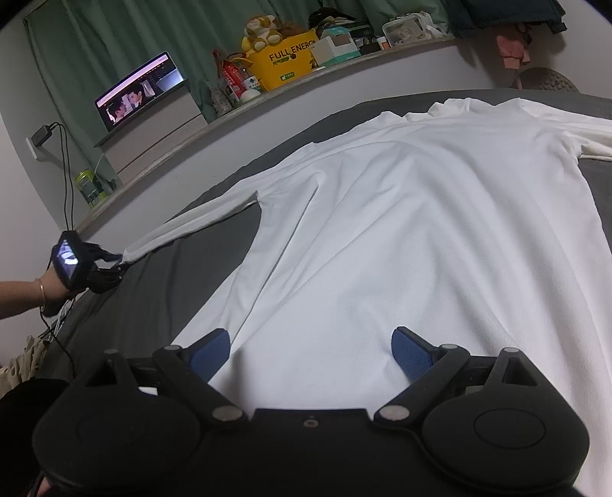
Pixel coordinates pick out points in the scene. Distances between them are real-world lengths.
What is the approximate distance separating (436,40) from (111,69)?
55.71 inches

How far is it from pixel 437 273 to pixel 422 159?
17.1cm

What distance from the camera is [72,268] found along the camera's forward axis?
1.261 feet

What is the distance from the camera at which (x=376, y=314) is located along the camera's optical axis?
16.7cm

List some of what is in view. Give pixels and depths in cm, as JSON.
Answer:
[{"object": "dark bed", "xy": [153, 298], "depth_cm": 34.3}, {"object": "white shirt", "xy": [401, 229], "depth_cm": 21.4}]

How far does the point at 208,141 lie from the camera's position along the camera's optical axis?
2.180 ft

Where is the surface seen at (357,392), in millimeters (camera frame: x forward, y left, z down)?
(133, -23, 65)

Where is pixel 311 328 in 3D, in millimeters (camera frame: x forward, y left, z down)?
(181, 0, 41)

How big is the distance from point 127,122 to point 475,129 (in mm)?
749

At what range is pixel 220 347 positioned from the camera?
0.390 ft

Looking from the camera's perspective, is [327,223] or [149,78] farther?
[149,78]

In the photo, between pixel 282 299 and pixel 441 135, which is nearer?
pixel 282 299

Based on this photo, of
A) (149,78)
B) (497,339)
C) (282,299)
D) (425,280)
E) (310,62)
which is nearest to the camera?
(497,339)

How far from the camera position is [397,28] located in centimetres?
94.4

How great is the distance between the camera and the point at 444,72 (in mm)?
938

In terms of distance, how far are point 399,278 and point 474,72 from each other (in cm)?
149.2

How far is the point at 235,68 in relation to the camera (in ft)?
3.323

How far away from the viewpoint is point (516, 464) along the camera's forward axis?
33 millimetres
